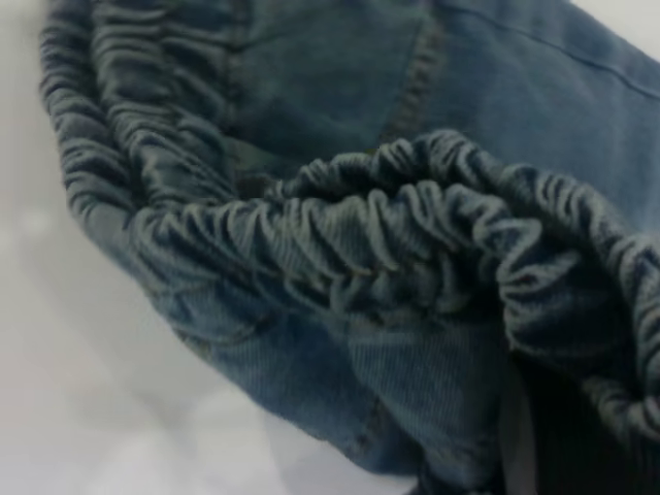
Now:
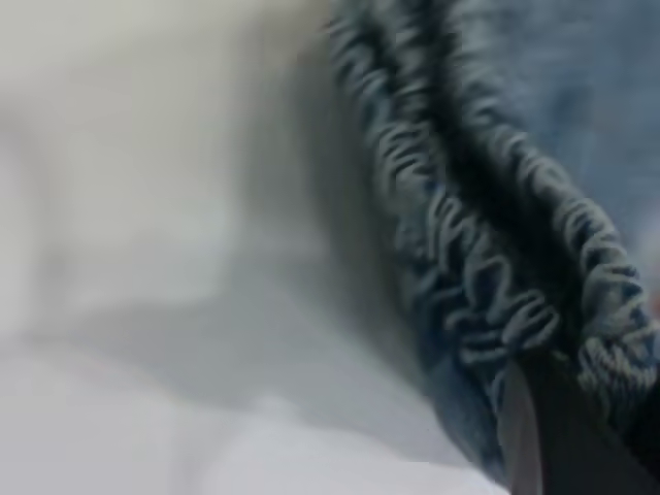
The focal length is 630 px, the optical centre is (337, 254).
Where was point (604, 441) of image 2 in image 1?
on the gripper
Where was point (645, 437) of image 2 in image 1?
on the gripper
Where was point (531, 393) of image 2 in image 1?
on the gripper
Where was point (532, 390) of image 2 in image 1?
on the gripper
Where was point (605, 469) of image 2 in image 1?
on the gripper
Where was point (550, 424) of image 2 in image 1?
on the gripper
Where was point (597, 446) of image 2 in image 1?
on the gripper
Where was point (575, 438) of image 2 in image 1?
on the gripper
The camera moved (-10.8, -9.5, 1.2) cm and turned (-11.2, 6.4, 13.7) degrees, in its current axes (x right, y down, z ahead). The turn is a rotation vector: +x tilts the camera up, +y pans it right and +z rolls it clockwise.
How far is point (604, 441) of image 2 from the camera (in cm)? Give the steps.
Same point in image 1: it moves with the camera, so can't triangulate
Estimated depth ≈ 9.4 cm
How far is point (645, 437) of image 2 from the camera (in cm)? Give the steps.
Same point in image 1: it moves with the camera, so can't triangulate
Estimated depth ≈ 9.6 cm
